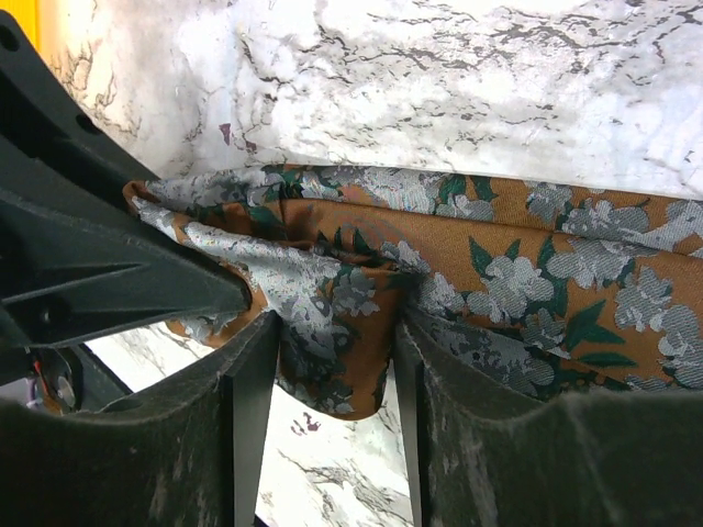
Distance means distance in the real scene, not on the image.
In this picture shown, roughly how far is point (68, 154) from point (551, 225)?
15.9cm

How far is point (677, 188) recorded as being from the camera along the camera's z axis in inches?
3.86

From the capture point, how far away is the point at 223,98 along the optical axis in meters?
0.18

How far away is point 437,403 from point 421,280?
0.06 metres

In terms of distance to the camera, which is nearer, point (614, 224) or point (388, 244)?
point (614, 224)

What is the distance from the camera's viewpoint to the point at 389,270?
0.13 meters

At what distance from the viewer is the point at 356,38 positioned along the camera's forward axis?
13.8cm

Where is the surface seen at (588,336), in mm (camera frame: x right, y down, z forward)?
(59, 18, 108)

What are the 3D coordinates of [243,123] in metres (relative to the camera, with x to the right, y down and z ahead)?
(-0.047, -0.060, 0.179)

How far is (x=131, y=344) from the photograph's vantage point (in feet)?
0.98

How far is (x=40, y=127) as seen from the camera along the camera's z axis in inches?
5.67

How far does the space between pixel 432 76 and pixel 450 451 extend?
0.10 metres

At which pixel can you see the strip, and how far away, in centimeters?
[516,264], 11.6 centimeters

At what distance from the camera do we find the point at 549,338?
4.49 inches

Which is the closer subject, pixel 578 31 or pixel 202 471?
pixel 202 471

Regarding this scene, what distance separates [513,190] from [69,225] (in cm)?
13.5

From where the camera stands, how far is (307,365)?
0.14 metres

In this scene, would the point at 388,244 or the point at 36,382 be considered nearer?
the point at 388,244
